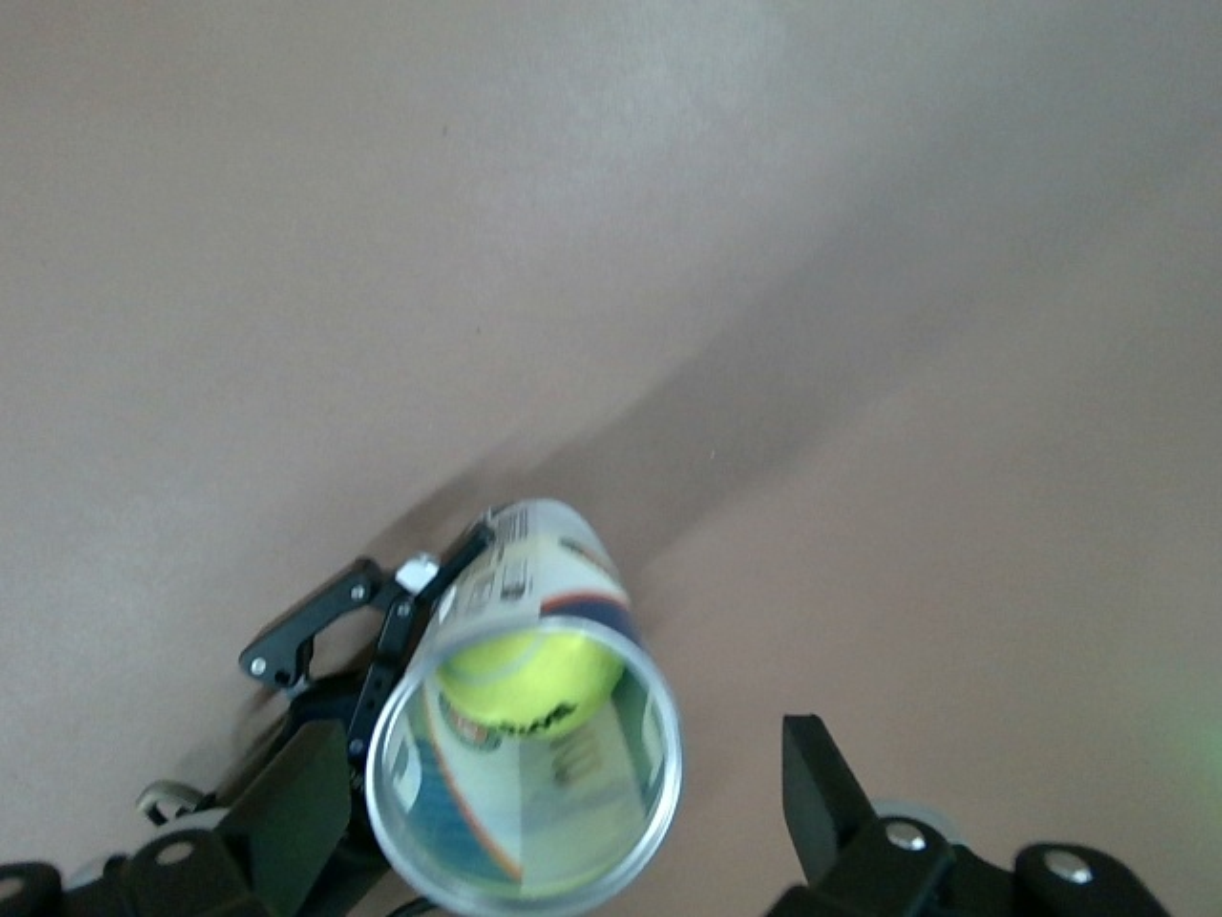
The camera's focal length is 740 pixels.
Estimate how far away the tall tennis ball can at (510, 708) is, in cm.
18.1
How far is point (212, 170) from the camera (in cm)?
32.5
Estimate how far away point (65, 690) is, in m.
0.35
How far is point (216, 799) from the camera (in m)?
0.36
